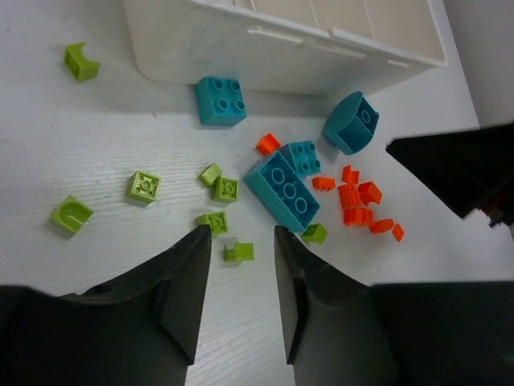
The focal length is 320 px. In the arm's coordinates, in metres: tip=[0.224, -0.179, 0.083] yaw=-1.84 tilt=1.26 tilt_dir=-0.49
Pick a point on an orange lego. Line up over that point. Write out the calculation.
Orange lego: pixel (268, 144)
Spot straight below the gripper: (181, 251)
Offset right in the picture ~ 0.072 m
Offset up in the picture ~ 0.099 m
Picture right, in the arm's axes = (cos(yaw), sin(yaw)) = (cos(-1.84), sin(-1.84)) = (-0.266, -0.964)
Picture up, in the arm's axes = (-sin(yaw), cos(yaw)) = (0.964, -0.266)
Move = offset right * picture right + offset up * picture up = 0.072 * (-0.266, -0.964) + 0.099 * (0.964, -0.266) = (0.076, -0.096) m
Target = tip + move = (0.224, -0.179) + (0.076, -0.096) = (0.300, -0.275) m
Distance to move = sqrt(0.076**2 + (-0.096)**2) = 0.122 m
Lined up already (within 0.02 m)? 0.122 >= 0.02, so no
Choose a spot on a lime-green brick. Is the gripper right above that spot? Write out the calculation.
Lime-green brick: pixel (72, 213)
Spot straight below the gripper: (181, 251)
Offset right in the picture ~ -0.069 m
Offset up in the picture ~ 0.015 m
Picture right, in the arm's axes = (cos(yaw), sin(yaw)) = (cos(-1.84), sin(-1.84)) = (-0.266, -0.964)
Picture up, in the arm's axes = (-sin(yaw), cos(yaw)) = (0.964, -0.266)
Move = offset right * picture right + offset up * picture up = -0.069 * (-0.266, -0.964) + 0.015 * (0.964, -0.266) = (0.033, 0.063) m
Target = tip + move = (0.224, -0.179) + (0.033, 0.063) = (0.257, -0.116) m
Distance to move = sqrt(0.033**2 + 0.063**2) = 0.071 m
Lined up (within 0.02 m)? 0.071 >= 0.02, so no
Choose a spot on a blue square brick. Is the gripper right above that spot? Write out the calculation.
Blue square brick: pixel (220, 100)
Spot straight below the gripper: (181, 251)
Offset right in the picture ~ 0.014 m
Offset up in the picture ~ 0.111 m
Picture right, in the arm's axes = (cos(yaw), sin(yaw)) = (cos(-1.84), sin(-1.84)) = (-0.266, -0.964)
Picture up, in the arm's axes = (-sin(yaw), cos(yaw)) = (0.964, -0.266)
Move = offset right * picture right + offset up * picture up = 0.014 * (-0.266, -0.964) + 0.111 * (0.964, -0.266) = (0.103, -0.043) m
Target = tip + move = (0.224, -0.179) + (0.103, -0.043) = (0.327, -0.222) m
Distance to move = sqrt(0.103**2 + (-0.043)**2) = 0.112 m
Lined up (within 0.02 m)? 0.112 >= 0.02, so no
